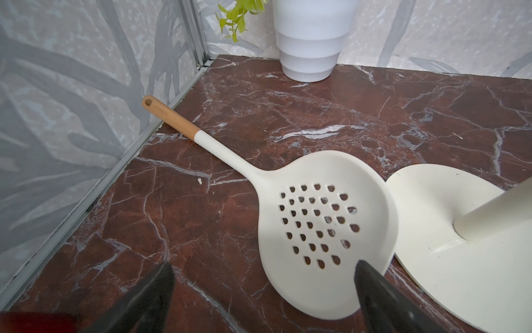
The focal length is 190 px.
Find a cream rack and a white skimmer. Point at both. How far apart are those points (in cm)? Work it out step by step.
Cream rack: pixel (449, 259), depth ≈ 15.1 cm
White skimmer: pixel (291, 178), depth ≈ 18.1 cm
Gap across the image ≈ 13.8 cm
Depth gap = 18.1 - 15.1 = 3.0 cm
Total distance = √(gap across the image² + depth gap²) = √(13.8² + 3.0²) = 14.1 cm
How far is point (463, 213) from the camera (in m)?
0.172
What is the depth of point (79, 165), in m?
0.251
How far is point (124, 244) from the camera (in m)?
0.173
